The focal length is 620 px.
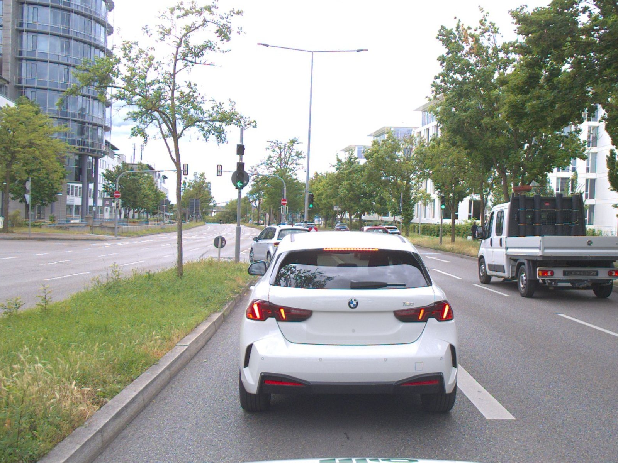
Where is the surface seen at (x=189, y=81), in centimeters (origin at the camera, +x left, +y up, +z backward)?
(261, 314, -1379)

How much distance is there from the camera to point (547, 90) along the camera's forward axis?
1790 cm

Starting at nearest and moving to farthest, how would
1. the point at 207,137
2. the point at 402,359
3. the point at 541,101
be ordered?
the point at 402,359 → the point at 207,137 → the point at 541,101

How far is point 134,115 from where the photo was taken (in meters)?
14.8

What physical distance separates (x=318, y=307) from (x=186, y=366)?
2746 mm

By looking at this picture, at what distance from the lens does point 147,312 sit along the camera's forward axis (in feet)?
30.7

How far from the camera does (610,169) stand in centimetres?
3059

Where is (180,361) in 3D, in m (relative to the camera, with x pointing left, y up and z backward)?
(1.35, -1.31, -6.64)

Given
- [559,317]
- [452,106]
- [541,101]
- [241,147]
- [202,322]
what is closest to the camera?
[202,322]

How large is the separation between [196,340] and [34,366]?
2558mm

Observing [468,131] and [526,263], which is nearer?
[526,263]

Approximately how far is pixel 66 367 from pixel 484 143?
27094mm

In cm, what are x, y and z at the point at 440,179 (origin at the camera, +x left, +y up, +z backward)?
(-809, 306, -3808)

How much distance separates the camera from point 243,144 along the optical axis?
20.8 m

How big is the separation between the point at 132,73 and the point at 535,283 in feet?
31.0

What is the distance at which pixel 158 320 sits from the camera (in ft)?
28.0

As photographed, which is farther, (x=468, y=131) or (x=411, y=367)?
(x=468, y=131)

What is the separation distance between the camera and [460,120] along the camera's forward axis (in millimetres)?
29370

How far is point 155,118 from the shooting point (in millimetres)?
13774

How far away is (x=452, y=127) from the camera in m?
29.6

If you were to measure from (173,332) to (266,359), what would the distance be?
143 inches

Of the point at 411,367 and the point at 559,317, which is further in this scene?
the point at 559,317

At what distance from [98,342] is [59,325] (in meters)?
1.23
